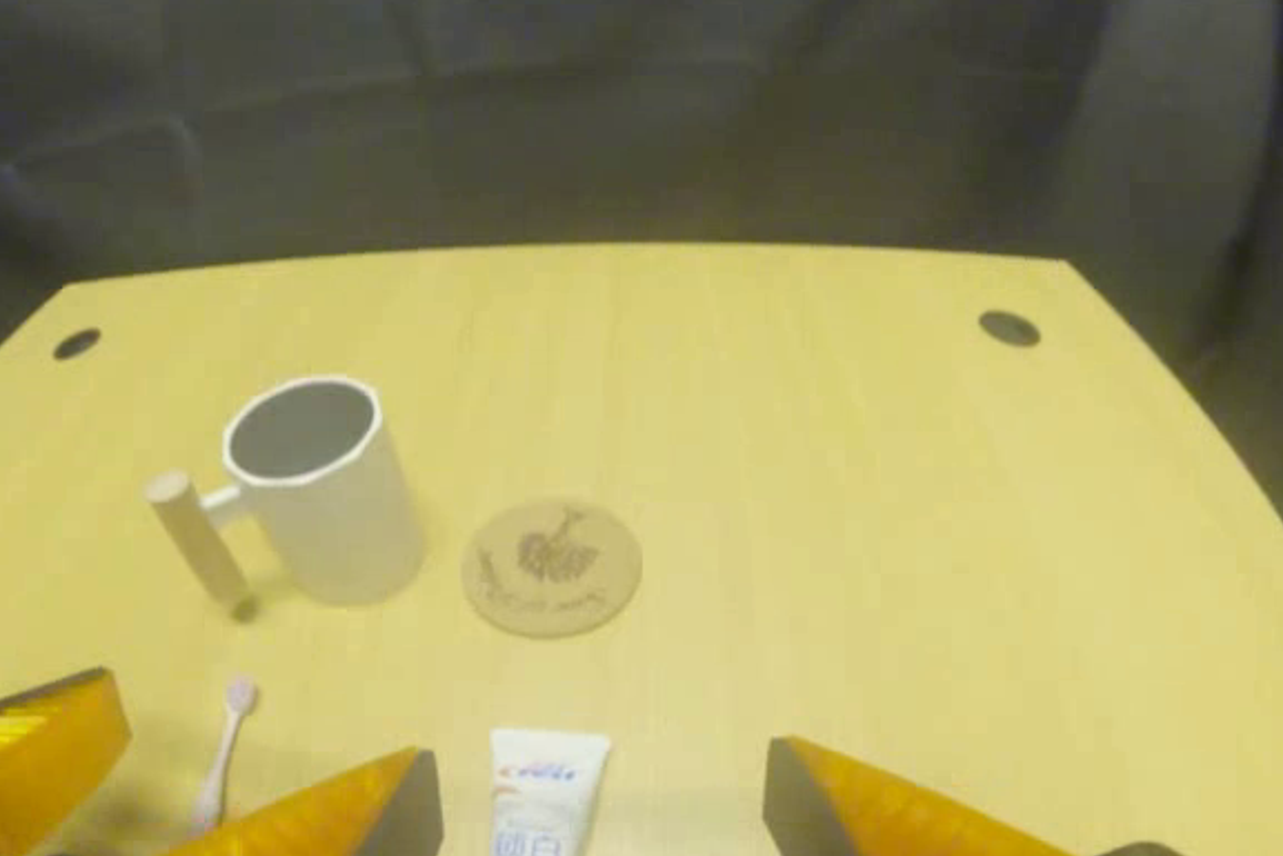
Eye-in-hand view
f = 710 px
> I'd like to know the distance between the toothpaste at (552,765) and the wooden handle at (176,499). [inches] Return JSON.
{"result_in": 8.3}
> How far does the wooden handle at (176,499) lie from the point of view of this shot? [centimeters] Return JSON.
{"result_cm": 28.1}
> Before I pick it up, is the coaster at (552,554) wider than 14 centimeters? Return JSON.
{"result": false}
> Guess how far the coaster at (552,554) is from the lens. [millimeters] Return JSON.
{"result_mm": 380}
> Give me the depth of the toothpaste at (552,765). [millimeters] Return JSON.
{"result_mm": 268}
